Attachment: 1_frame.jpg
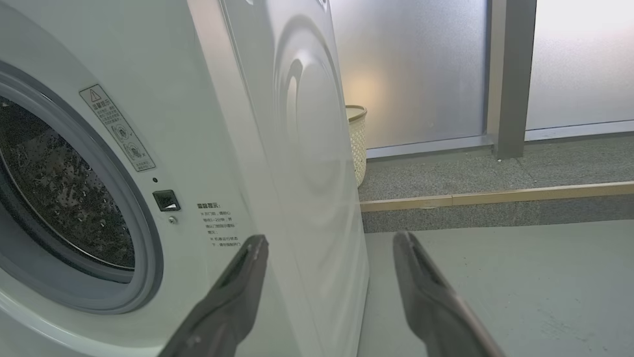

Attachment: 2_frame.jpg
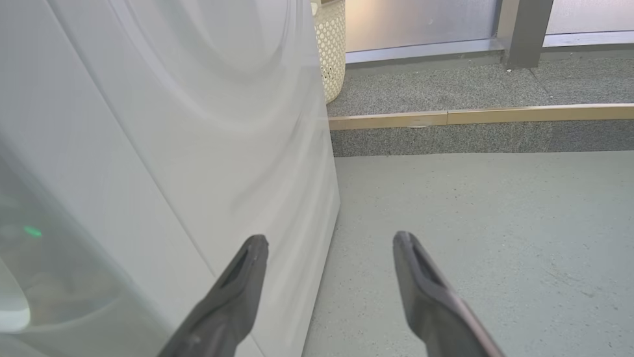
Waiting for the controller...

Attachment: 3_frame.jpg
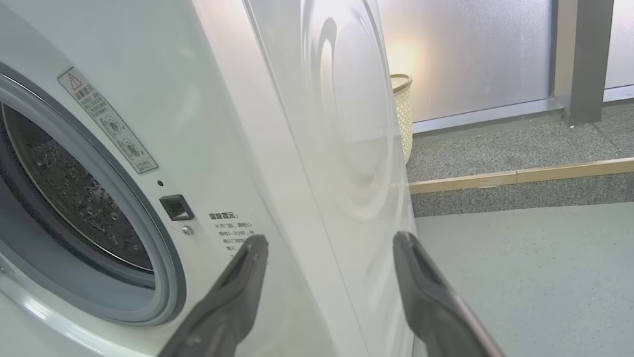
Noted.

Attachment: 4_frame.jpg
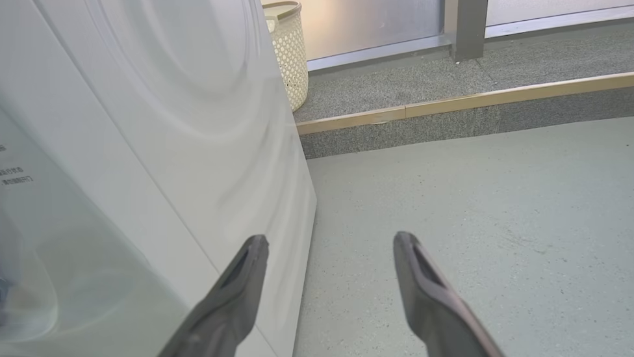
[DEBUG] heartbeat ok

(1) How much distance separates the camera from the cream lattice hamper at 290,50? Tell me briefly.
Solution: Depth: 33.4 inches.
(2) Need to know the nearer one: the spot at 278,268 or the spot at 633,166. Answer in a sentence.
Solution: It's the spot at 278,268.
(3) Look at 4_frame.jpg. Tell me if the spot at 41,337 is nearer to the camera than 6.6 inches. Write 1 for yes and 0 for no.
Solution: 0
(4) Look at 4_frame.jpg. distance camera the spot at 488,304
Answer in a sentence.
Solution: The spot at 488,304 sits about 19.9 inches away.
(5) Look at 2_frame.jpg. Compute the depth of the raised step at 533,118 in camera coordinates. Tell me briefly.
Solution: Maybe 29.1 inches.
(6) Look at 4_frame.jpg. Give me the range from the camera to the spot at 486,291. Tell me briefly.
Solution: Close to 20.6 inches.
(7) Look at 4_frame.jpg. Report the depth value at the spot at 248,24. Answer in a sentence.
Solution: The depth is 18.4 inches.
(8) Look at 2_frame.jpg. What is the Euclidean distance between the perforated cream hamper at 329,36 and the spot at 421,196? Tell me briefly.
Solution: Roughly 17.0 inches in a straight line.
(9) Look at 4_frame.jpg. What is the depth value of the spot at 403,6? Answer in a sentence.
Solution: I'd estimate 41.0 inches.
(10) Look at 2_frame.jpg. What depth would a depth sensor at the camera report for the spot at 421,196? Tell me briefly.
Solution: Roughly 28.8 inches.
